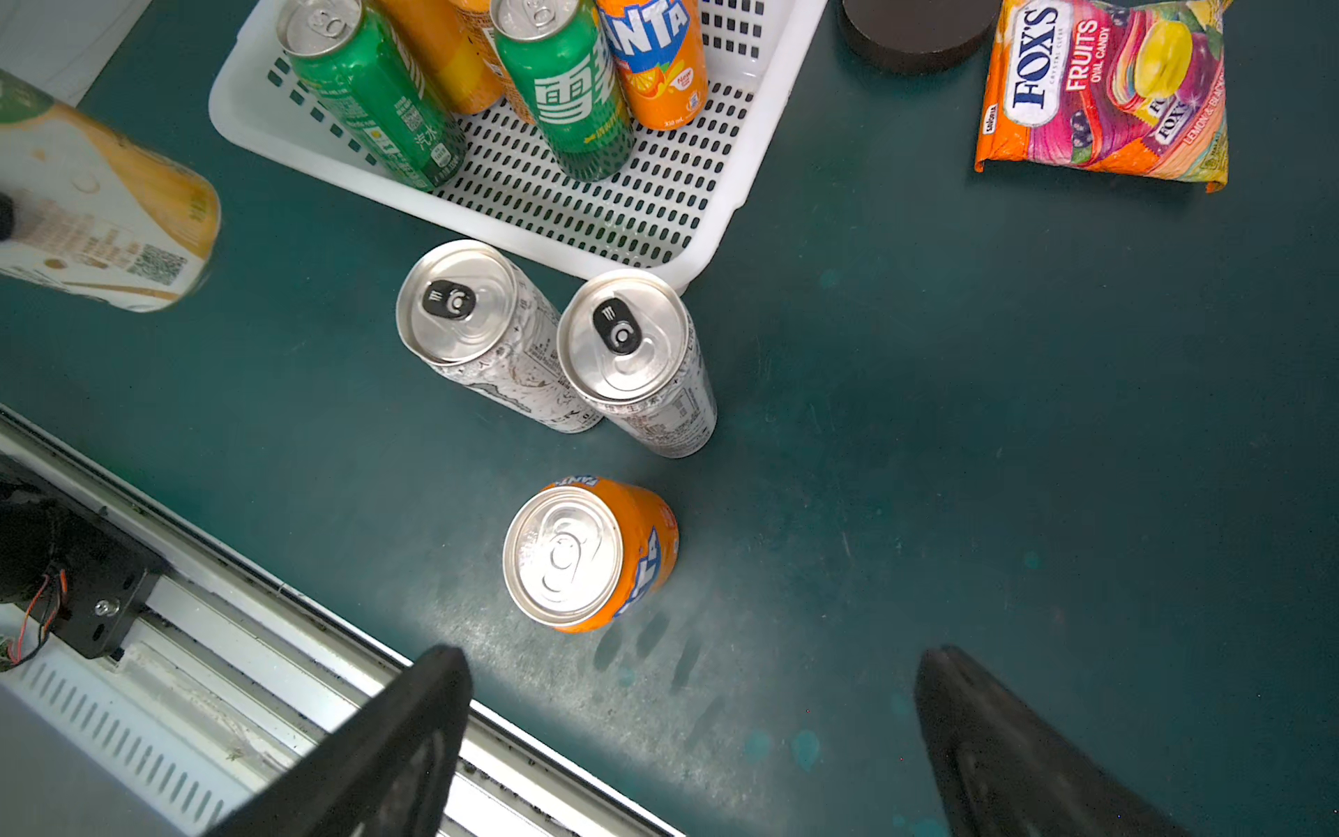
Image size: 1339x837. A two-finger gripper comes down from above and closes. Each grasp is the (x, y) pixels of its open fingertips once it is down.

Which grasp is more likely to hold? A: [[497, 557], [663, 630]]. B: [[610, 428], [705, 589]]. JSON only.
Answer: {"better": "A", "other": "slips"}

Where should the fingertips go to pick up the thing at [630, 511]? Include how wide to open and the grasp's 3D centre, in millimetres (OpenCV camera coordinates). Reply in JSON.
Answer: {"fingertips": [[529, 487], [620, 656]], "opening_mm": 89, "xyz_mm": [-54, 72, 230]}

